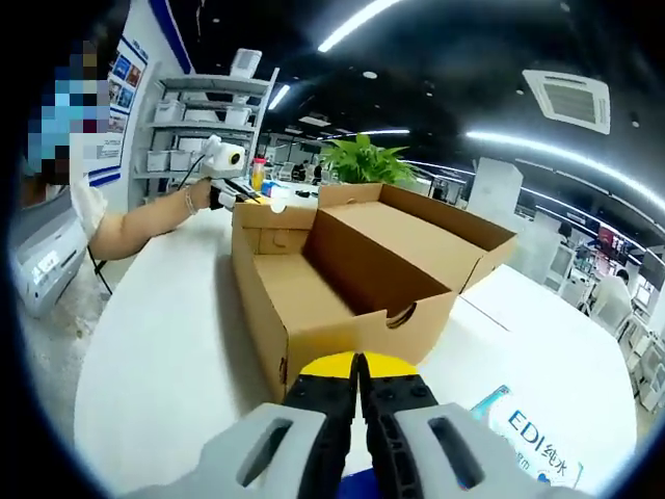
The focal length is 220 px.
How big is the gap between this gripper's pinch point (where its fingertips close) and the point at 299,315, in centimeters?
13.7

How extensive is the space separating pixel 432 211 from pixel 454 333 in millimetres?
211

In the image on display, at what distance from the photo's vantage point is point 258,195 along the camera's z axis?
37.8 cm

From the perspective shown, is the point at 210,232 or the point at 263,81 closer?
the point at 210,232

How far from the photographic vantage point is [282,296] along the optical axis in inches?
10.63

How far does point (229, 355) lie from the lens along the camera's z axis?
0.163 m

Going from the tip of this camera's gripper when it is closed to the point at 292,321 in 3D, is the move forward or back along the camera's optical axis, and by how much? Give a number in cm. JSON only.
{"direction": "forward", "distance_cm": 10.3}

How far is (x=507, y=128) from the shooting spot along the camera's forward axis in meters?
2.489

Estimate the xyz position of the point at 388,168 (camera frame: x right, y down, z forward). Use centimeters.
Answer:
(14.2, -31.6, 76.7)

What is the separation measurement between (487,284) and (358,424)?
0.532 meters

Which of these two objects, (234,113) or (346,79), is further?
(346,79)

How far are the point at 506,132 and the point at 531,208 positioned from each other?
105.48 inches

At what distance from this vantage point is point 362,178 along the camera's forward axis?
0.768 meters

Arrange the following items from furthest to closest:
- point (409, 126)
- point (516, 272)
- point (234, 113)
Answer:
point (409, 126) → point (234, 113) → point (516, 272)

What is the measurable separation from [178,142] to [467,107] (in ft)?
15.813

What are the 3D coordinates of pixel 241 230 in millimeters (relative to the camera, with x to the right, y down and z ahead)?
(-121, -26, 223)

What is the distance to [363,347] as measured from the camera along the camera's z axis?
0.125m

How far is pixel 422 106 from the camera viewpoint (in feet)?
10.255

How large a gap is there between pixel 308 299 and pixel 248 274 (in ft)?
0.350

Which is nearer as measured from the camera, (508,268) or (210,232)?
(210,232)

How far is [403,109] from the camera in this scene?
3.510m

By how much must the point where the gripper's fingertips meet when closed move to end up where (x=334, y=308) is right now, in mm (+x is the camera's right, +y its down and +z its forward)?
(-31, 13, 140)

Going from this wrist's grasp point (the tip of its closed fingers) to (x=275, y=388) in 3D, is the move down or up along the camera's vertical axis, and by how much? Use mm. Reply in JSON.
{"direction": "down", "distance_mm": 42}

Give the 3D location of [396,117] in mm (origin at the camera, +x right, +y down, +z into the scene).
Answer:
(1004, -2934, 4010)

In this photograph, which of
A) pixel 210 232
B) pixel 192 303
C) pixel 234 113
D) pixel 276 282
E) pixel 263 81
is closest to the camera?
pixel 192 303

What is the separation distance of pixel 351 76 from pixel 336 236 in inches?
147.10

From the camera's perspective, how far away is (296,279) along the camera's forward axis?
315 millimetres
